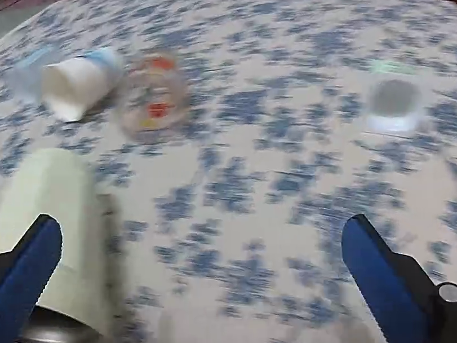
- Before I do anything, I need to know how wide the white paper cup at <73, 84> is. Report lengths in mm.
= 57
